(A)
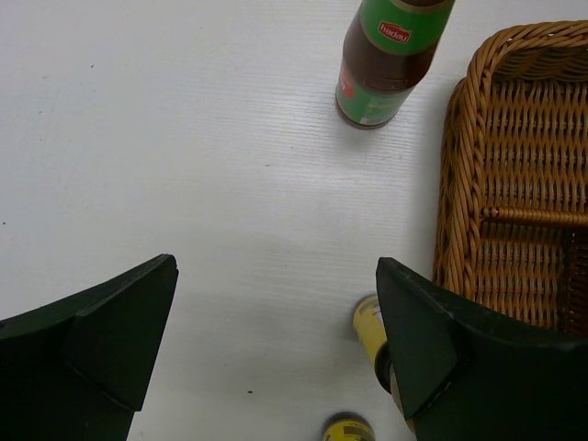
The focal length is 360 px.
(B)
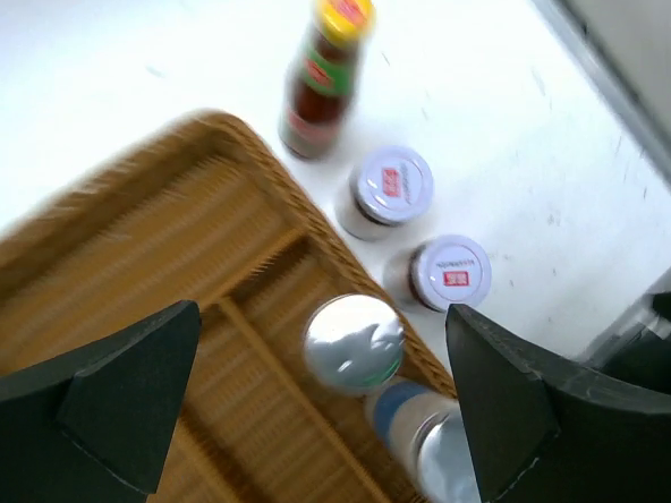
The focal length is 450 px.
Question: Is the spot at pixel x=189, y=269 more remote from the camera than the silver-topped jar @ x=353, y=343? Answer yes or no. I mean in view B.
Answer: yes

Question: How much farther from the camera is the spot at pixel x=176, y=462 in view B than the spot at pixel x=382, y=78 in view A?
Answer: 173 millimetres

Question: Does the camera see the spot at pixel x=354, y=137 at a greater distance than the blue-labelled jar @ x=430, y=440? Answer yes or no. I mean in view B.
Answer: yes

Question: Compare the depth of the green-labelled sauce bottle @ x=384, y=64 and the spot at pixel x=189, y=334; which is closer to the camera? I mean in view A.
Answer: the green-labelled sauce bottle @ x=384, y=64

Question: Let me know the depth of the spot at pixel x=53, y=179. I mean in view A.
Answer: approximately 323 millimetres

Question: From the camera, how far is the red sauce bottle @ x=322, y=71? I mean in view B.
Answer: approximately 293 millimetres

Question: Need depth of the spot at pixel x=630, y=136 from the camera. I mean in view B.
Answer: approximately 504 millimetres

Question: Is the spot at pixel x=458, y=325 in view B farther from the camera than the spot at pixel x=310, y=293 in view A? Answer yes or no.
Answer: no

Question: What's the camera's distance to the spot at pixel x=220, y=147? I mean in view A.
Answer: approximately 309 millimetres

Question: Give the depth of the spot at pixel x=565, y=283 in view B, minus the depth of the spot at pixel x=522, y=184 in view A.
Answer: 178 millimetres

